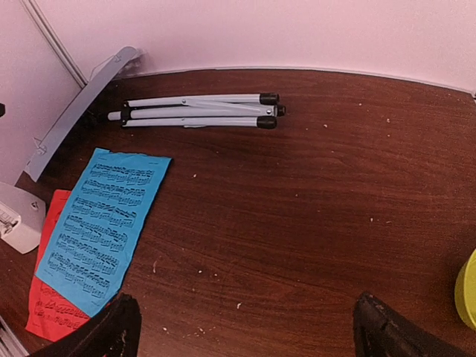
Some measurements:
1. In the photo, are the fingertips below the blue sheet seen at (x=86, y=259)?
yes
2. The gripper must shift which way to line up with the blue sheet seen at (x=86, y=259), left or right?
left
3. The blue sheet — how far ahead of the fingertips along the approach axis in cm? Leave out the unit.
19.8
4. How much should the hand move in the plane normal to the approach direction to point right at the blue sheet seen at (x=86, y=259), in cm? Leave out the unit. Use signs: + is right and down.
[-25.7, 17.6]
